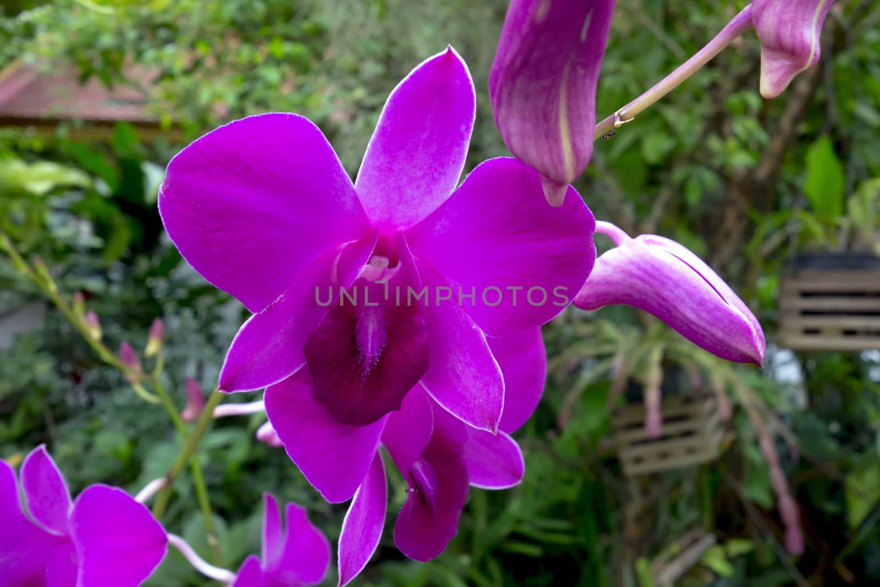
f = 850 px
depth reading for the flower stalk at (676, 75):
0.13 m.
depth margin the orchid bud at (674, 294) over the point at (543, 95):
0.02 m.
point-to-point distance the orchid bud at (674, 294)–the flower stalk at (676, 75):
0.03 m.
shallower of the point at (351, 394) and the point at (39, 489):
The point at (351, 394).
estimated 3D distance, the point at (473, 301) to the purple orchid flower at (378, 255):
0.02 m.
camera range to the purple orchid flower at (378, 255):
0.14 m.
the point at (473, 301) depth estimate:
0.14 m.
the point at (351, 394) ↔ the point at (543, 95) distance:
0.06 m.
